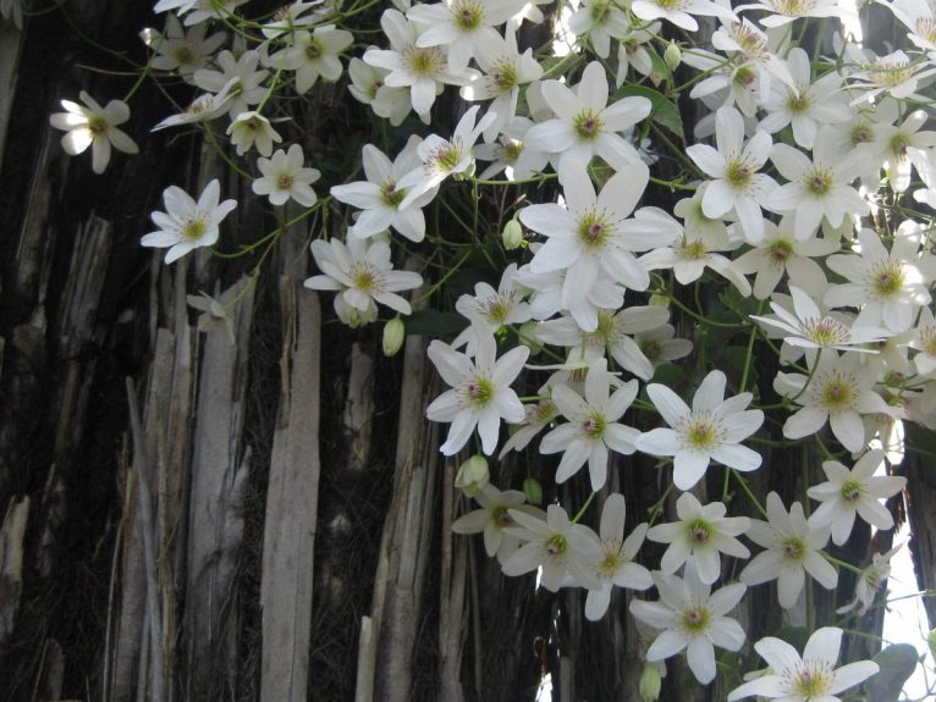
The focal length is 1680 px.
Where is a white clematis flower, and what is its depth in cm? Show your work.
Location: (804, 669)
Endpoints: (730, 692), (876, 663)
Apparent size = sqrt((876 - 730)**2 + (692 - 663)**2) = 149 px
Real size ~ 6.5 cm
Distance = focal length * real size / apparent size = 1680 * 6.5 / 149 = 73.3 cm
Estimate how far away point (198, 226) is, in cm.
84.0
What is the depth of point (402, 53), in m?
0.81
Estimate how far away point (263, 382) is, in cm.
88.1
